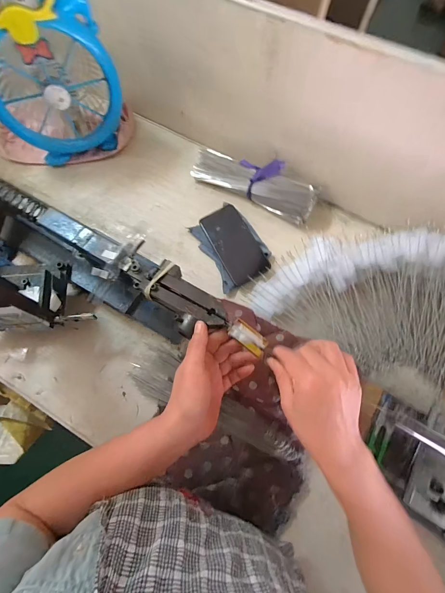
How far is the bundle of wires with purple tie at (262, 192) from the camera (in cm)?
57.8
